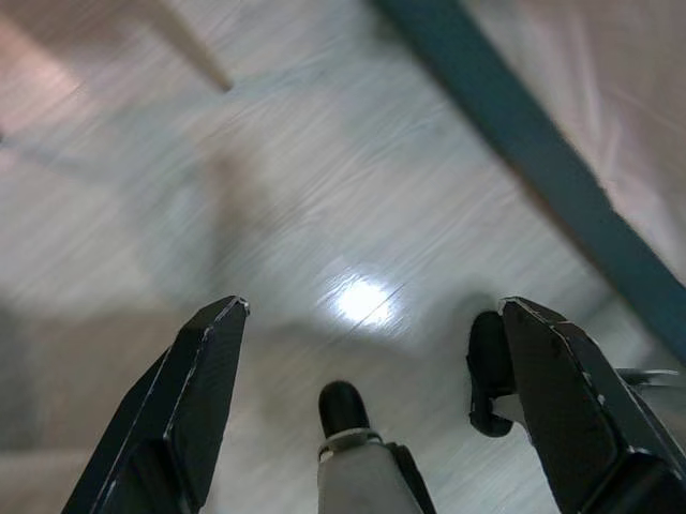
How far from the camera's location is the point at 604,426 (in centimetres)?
7.1

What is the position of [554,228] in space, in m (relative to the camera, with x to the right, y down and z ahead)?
(0.335, -0.044, 0.701)

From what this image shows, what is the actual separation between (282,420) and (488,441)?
326 mm

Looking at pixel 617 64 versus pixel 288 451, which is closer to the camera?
pixel 617 64

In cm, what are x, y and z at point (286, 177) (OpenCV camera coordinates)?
(-9.4, -12.3, 68.4)

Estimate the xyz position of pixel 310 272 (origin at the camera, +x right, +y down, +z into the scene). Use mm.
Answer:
(-57, 26, 682)

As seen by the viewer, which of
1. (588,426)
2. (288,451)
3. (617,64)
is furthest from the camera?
(288,451)

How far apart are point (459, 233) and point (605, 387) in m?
0.634

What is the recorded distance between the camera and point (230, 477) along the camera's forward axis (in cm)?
65.7

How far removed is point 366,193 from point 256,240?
18.6cm

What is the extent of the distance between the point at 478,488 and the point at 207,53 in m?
0.810

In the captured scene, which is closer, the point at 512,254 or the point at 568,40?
the point at 568,40

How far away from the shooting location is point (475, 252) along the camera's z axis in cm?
69.4

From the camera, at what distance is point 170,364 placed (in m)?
0.078

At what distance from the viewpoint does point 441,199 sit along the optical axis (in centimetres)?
68.9

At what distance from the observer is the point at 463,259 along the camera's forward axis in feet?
2.277

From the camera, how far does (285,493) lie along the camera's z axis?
0.659 meters

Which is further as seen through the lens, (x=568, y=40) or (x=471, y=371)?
(x=471, y=371)

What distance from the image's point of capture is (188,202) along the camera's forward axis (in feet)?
2.217

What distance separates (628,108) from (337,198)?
399mm

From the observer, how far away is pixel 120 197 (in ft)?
2.211

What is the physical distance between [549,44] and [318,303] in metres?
0.451

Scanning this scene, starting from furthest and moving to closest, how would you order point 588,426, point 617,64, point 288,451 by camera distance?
point 288,451 → point 617,64 → point 588,426
